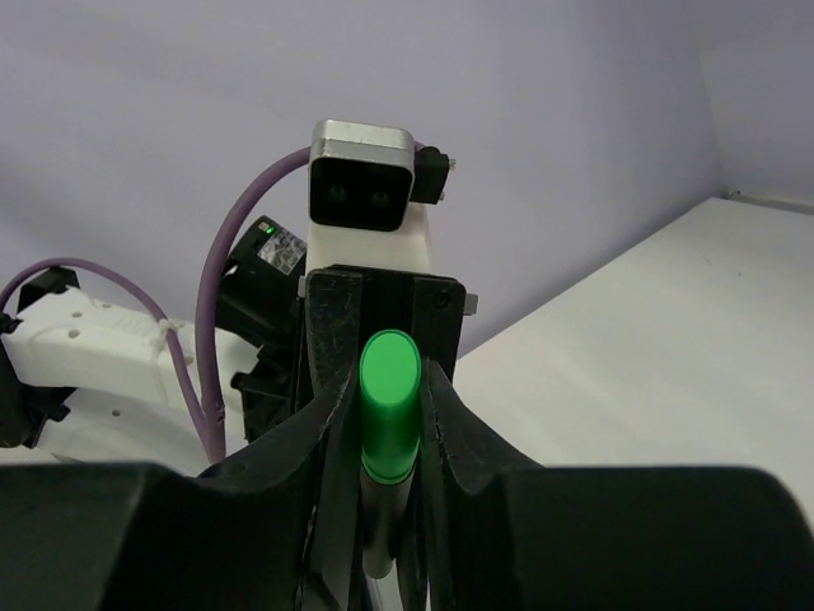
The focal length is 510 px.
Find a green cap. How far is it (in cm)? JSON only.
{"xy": [391, 362], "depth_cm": 12.0}
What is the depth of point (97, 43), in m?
0.521
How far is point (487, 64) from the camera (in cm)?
64.0
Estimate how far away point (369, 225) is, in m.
0.216
